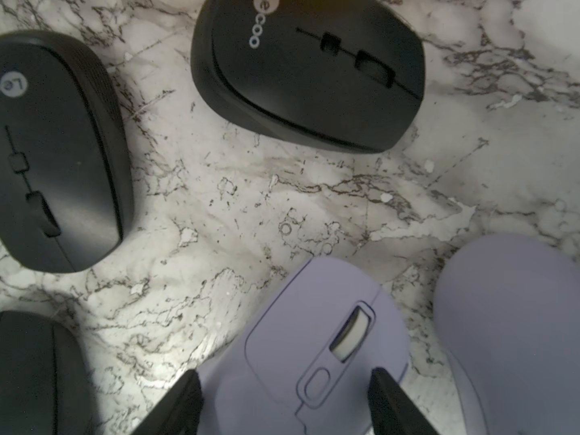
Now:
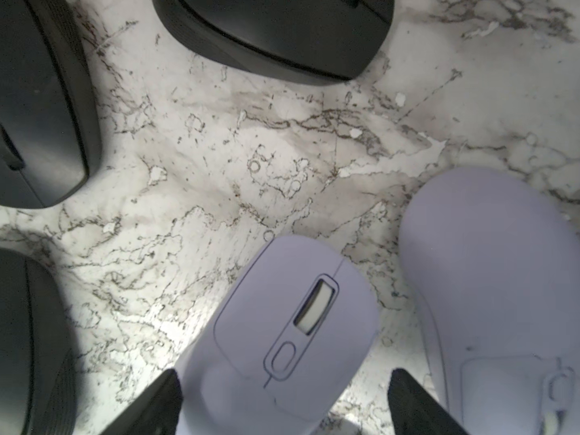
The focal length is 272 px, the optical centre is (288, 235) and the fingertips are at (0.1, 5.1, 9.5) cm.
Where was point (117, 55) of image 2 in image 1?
[153, 121]
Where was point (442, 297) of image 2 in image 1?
[487, 371]
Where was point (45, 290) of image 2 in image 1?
[69, 355]
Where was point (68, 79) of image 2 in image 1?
[109, 149]
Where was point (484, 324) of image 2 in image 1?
[538, 407]
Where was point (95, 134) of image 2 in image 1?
[129, 197]
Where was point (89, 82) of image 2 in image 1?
[125, 146]
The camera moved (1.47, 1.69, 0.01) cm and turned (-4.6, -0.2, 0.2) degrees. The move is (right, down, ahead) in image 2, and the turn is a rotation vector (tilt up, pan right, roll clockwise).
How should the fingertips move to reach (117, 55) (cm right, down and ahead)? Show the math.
In image 1: (153, 121)
Lens distortion: small, but non-square pixels can throw off triangulation
Estimated depth ≈ 12.6 cm
Right of the camera ≈ -7.9 cm
Down from the camera ≈ -7.8 cm
Offset = (right, down, depth) − fingertips = (-7.9, -7.8, 12.6) − (0.1, 5.1, 9.5) = (-8.0, -12.9, 3.1) cm
Between the fingers? no
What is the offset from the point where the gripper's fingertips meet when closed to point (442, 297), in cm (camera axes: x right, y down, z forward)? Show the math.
In image 1: (487, 371)
Lens distortion: small
Corrected for the turn = (487, 371) rotated by (4.6, 0.2, -0.2) degrees = (482, 344)
Shift in y = 344 − 297 = 47 px
Pixels from centre = 344 − 235 = 109 px
Depth = (focal length × move down − pixels from centre × move ahead) / shift = (272 × 1.69 − 109 × 0.01) / 47 = (459.68 − 1.09) / 47 = 458.59 / 47 = 9.8 cm
Right of the camera = (x − centre x) × depth / focal length = (442 − 288) × 9.8 / 272 = 5.5 cm
Down from the camera = (y − centre y) × depth / focal length = (297 − 235) × 9.8 / 272 = 2.2 cm
Offset = (right, down, depth) − fingertips = (5.5, 2.2, 9.8) − (0.1, 5.1, 9.5) = (5.4, -2.9, 0.3) cm
Between the fingers? no
